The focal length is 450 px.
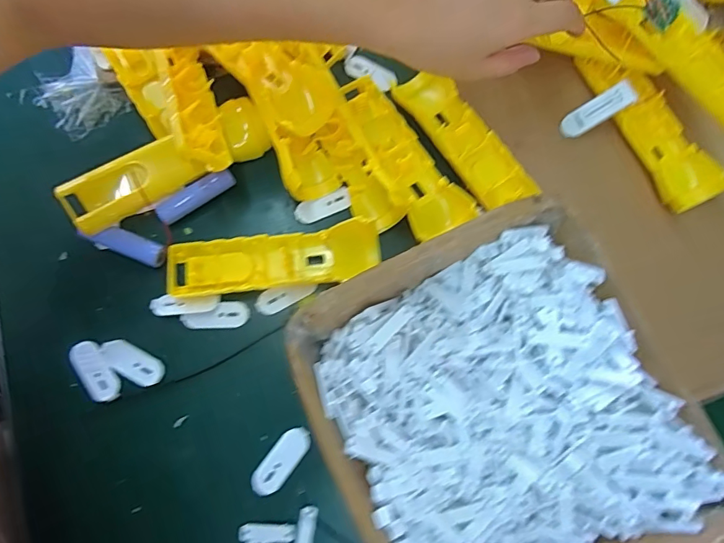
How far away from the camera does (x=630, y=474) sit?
274 millimetres

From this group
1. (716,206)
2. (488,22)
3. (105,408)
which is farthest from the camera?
(716,206)

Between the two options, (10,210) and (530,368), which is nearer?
(530,368)

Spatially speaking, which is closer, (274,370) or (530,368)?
(530,368)

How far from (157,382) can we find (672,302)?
1.358 ft

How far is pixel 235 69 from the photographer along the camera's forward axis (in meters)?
0.358

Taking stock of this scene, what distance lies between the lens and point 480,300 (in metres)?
0.309

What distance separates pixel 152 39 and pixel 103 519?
1.131 ft

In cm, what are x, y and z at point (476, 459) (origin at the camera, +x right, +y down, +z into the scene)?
(7.5, 12.2, 29.1)

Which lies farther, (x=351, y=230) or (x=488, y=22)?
(x=351, y=230)

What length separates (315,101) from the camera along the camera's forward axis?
352mm

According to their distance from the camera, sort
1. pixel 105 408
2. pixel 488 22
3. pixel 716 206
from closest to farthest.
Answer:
pixel 488 22, pixel 105 408, pixel 716 206

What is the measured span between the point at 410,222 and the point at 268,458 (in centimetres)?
20.9

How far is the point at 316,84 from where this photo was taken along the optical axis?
34.7 centimetres

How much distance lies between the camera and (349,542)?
1.039 ft

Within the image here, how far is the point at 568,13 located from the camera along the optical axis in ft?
0.983

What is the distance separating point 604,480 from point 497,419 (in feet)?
0.237

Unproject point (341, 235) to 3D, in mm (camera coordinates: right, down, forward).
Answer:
(-16, -28, 352)

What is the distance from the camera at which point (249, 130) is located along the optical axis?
0.373 m

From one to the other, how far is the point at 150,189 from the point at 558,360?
32.5cm

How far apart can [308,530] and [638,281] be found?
0.327 meters

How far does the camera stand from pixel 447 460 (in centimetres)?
29.0

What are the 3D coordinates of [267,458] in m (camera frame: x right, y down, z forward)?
(-0.069, 0.136, 0.326)
